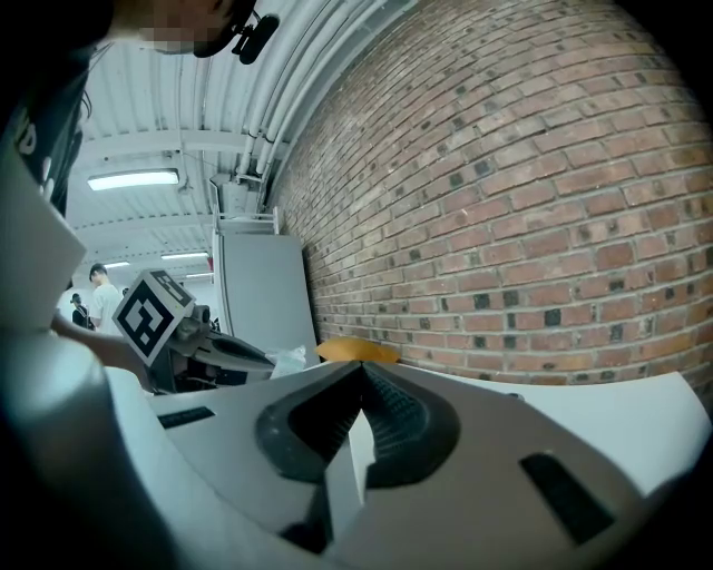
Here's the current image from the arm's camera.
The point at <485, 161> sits 12.8 in from the camera.
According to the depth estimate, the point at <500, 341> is 14.1 in from the camera.
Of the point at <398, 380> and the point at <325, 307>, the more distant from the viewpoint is the point at <325, 307>.
